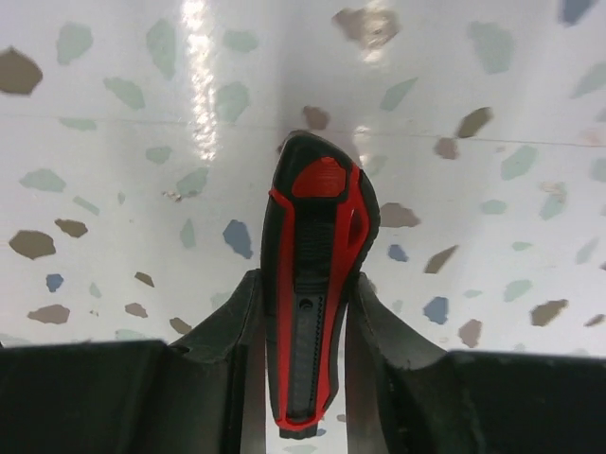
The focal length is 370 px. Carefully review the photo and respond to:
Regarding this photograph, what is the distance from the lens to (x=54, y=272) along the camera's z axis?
0.166 meters

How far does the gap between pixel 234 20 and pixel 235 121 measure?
0.032 metres

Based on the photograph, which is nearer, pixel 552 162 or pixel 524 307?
pixel 552 162

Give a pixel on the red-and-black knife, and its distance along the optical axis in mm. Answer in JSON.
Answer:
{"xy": [312, 274], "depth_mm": 124}

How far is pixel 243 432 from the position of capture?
72 mm

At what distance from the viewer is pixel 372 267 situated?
169 mm

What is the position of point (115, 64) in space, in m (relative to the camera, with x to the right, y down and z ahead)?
(-0.065, -0.056, 0.123)

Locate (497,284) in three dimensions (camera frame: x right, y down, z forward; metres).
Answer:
(0.089, 0.025, 0.177)

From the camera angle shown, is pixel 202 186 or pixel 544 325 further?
pixel 544 325

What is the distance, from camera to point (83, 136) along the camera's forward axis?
135mm

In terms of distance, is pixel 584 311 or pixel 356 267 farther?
pixel 584 311

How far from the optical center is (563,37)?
0.123m

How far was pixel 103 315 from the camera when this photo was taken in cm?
17.9

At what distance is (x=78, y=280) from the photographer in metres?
0.168

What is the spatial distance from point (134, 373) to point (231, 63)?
11.4cm

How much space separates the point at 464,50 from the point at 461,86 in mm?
12

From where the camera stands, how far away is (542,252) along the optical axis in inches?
6.60

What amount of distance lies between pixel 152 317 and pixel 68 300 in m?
0.039
